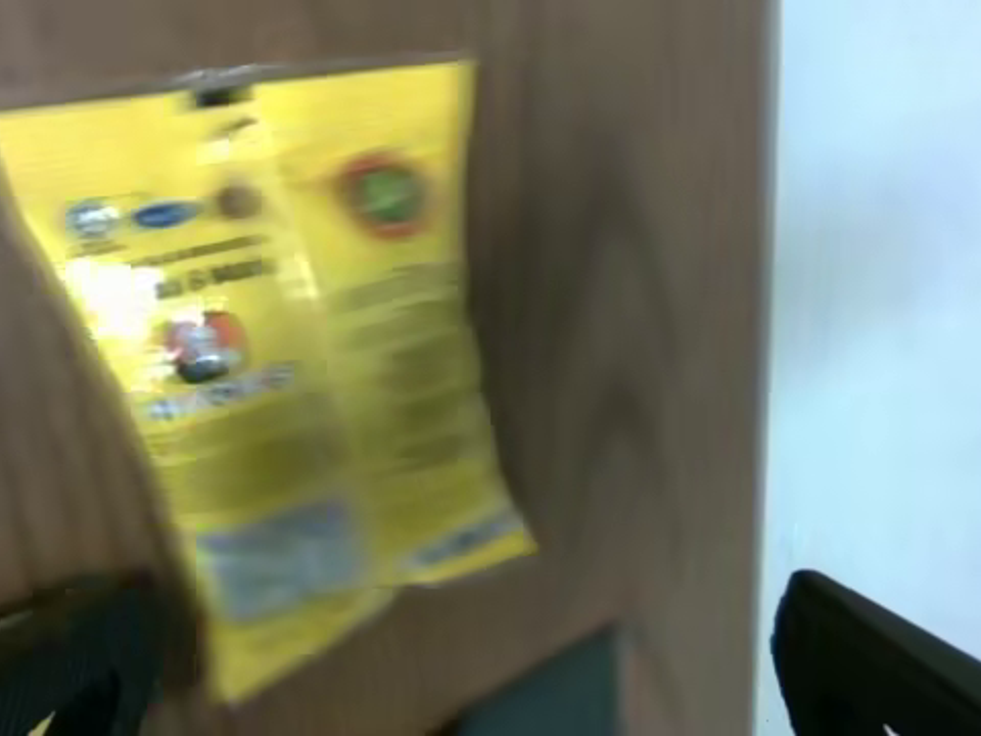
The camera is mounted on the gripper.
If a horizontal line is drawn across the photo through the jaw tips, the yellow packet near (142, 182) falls above it.
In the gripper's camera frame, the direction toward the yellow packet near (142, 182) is up.
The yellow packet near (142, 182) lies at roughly 158 mm from the camera.
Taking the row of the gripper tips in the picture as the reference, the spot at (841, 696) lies below it.
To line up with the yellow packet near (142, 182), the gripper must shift left.
